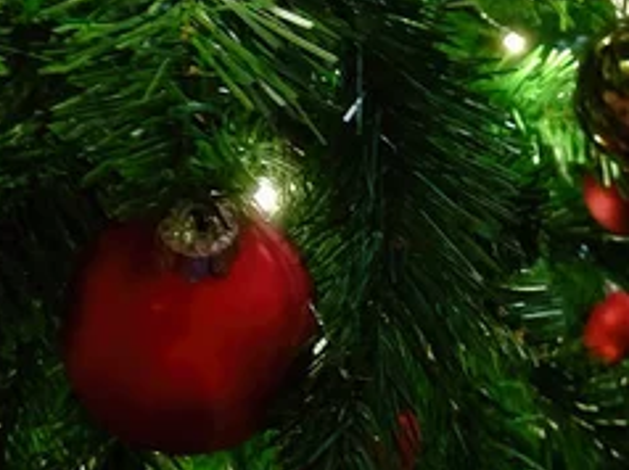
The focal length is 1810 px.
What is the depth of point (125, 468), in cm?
55.0
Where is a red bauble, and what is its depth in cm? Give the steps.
Pixel: (186, 336)
Endpoints: (67, 373), (310, 299)
Apparent span = sqrt((310 - 67)**2 + (373 - 299)**2) = 254 px
Actual span ~ 6.3 cm
Distance from the camera = focal length * actual span / apparent span = 1810 * 6.3 / 254 = 44.9 cm
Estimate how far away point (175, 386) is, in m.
0.440
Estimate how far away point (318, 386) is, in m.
0.477
